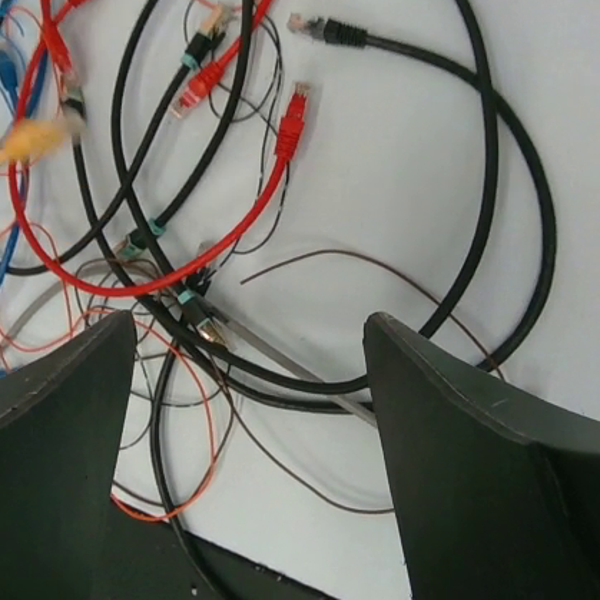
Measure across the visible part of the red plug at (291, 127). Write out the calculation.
Actual span ≈ 4.4 cm
Endpoints: (284, 159), (302, 84)
Span in the image = √((302 - 284)² + (159 - 84)²) = 77 px
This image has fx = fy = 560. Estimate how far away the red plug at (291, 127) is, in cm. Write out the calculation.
Depth = focal length × actual span / span in the image = 560 × 4.4 / 77 = 32.0 cm
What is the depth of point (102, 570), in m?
0.38
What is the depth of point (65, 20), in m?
0.41
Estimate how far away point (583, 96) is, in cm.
25.2
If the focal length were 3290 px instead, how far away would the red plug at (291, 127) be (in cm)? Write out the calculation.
Depth = focal length × actual span / span in the image = 3290 × 4.4 / 77 = 188.0 cm
